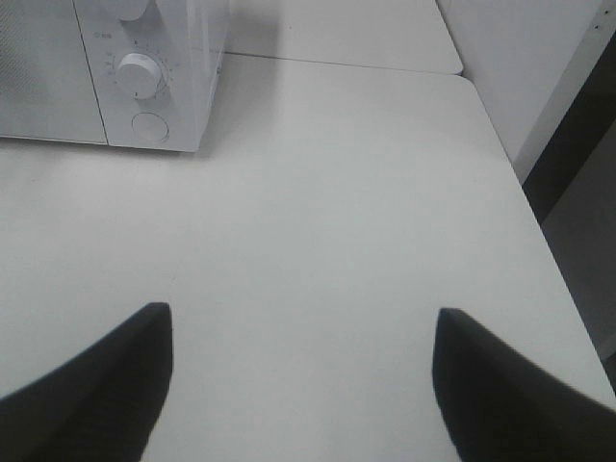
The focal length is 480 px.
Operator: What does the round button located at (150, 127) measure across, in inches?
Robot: 1.3 inches
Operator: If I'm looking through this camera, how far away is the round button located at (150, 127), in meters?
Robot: 0.485 meters
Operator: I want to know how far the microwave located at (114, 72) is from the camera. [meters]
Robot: 0.438 meters
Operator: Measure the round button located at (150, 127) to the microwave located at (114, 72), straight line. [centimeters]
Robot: 6.5 centimeters
